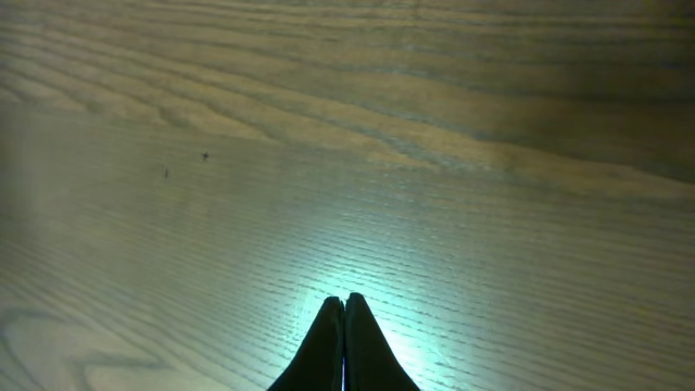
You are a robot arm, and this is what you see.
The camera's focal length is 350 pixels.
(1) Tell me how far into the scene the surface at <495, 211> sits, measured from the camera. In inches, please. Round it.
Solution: about 7 inches
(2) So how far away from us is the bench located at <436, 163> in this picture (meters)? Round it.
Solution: about 0.20 meters
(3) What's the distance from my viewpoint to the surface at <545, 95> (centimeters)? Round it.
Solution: about 18 centimeters
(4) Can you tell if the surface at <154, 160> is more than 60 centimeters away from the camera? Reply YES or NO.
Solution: NO
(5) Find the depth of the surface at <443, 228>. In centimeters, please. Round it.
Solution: about 20 centimeters
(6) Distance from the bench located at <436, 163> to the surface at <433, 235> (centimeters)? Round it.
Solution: about 4 centimeters
